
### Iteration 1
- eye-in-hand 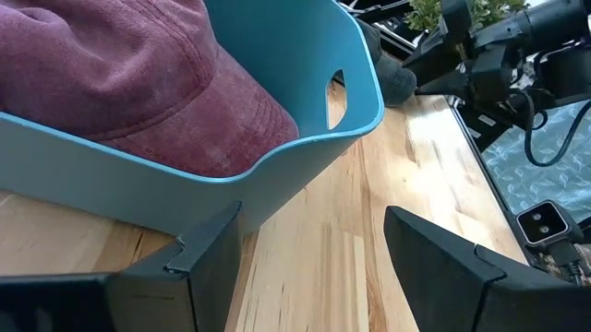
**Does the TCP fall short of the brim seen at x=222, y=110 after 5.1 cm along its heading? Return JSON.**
{"value": true}

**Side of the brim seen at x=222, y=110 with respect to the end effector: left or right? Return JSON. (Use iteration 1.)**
{"value": "left"}


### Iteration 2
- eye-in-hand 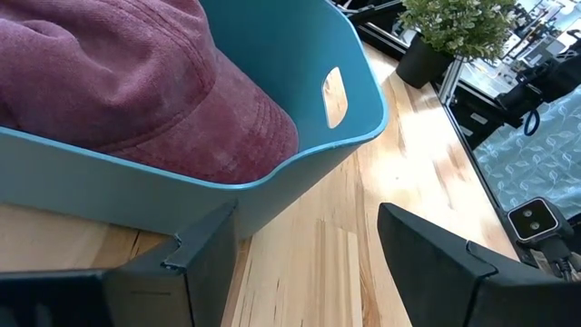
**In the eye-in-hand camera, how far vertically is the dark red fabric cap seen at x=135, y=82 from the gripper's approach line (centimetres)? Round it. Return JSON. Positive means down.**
{"down_cm": -5}

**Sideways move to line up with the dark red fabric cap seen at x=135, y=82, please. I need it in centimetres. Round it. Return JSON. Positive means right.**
{"right_cm": -8}

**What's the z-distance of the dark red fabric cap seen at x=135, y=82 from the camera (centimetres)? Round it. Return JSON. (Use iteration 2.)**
{"value_cm": 13}

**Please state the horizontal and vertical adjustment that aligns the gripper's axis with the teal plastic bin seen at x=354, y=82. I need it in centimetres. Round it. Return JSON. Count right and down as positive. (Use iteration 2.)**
{"right_cm": 3, "down_cm": -4}

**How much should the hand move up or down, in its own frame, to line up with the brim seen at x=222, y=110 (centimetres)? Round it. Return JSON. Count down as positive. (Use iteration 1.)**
{"down_cm": -3}

